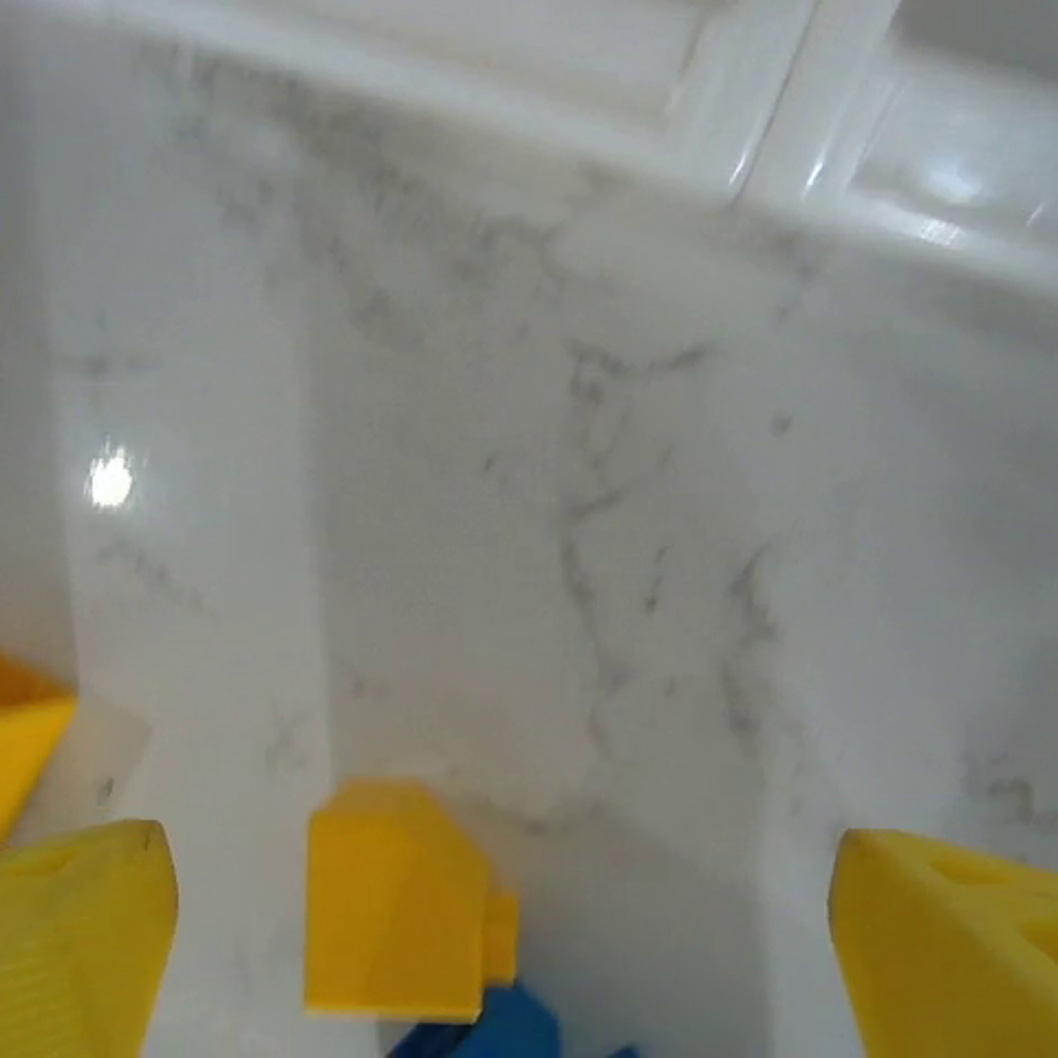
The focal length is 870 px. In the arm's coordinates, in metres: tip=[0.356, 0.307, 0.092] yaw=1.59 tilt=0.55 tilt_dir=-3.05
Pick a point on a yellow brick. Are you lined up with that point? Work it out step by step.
Yellow brick: at (393, 900)
Where the gripper would land: (522, 765)
Error right in the picture ≈ -0.019 m
Error up in the picture ≈ -0.018 m
Picture right, in the arm's axes = (cos(yaw), sin(yaw)) = (cos(1.59), sin(1.59)) = (-0.019, 1.000)
Picture up, in the arm's axes = (-sin(yaw), cos(yaw)) = (-1.000, -0.019)
Move = error right × picture right + error up × picture up = -0.019 × (-0.019, 1.000) + (-0.018) × (-1.000, -0.019) = (0.018, -0.019) m
Goal = tip + move = (0.356, 0.307) + (0.018, -0.019) = (0.374, 0.288) m
Length of the move = √(0.018² + (-0.019)²) = 0.026 m
Lined up (within 0.02 m)? 0.026 ≥ 0.02, so no
